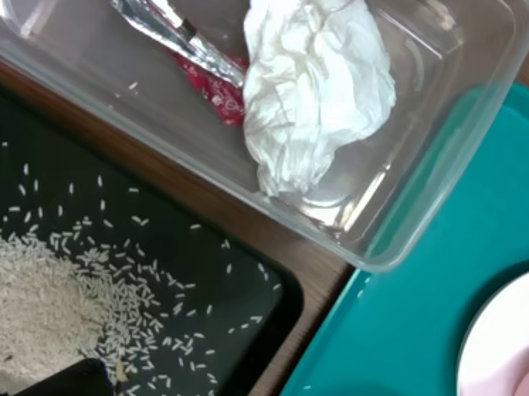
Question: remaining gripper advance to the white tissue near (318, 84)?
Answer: Along where the gripper points, the separation between its tips and the white tissue near (318, 84) is 23.3 centimetres.

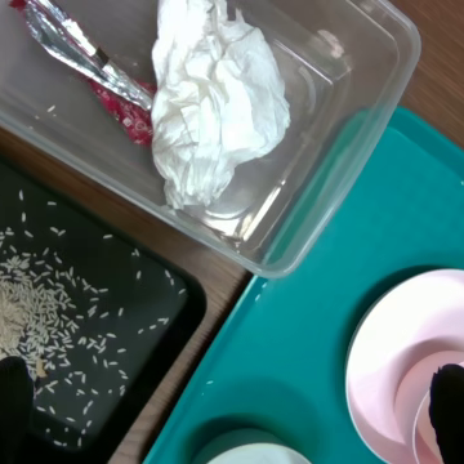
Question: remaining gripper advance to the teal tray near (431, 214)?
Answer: Along where the gripper points, the separation between its tips and the teal tray near (431, 214) is 28.4 centimetres.

